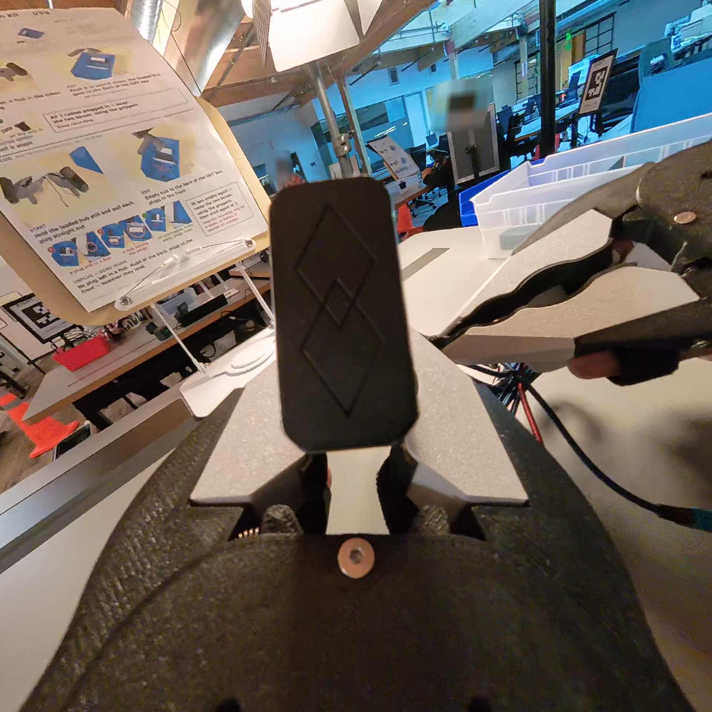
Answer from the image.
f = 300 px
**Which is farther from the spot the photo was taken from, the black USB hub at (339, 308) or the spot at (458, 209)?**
spot at (458, 209)

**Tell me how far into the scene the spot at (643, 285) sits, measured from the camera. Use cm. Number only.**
12

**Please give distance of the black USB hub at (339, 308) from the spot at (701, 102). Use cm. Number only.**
93

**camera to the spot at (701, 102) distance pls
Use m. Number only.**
0.55

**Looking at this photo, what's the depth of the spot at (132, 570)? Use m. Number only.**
0.05

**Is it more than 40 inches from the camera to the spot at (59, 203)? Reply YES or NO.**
NO

